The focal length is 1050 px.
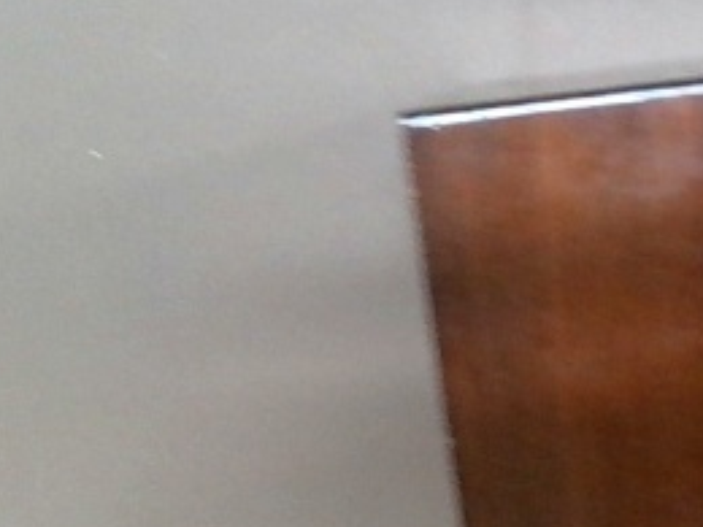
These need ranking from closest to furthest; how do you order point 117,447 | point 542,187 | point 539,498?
point 542,187 < point 539,498 < point 117,447

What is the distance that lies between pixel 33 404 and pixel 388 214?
0.230 m

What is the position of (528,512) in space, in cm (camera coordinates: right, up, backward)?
(6.3, -8.8, -36.5)

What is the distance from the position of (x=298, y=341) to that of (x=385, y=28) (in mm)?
176

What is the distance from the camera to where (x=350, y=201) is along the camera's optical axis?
0.571 meters

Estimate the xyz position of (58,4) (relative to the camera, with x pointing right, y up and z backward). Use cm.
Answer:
(-14.8, 13.4, -58.1)

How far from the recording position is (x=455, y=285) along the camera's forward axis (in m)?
0.353

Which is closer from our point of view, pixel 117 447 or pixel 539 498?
pixel 539 498

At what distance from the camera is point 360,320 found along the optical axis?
58.3 cm

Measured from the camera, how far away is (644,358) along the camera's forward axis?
34.6 cm

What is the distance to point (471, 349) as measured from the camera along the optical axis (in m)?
0.357

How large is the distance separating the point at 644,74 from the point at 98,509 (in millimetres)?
393

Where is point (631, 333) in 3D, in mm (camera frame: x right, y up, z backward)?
(95, -24, -345)

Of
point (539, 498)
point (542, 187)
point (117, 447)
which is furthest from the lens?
point (117, 447)

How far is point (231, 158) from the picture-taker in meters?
0.579

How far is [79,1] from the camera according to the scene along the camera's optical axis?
0.578 meters

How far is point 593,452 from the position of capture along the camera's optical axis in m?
0.357

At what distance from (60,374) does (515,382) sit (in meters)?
0.343

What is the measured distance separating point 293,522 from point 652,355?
0.323m

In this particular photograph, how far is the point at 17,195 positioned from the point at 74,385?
0.108 metres

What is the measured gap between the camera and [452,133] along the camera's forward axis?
1.125 ft
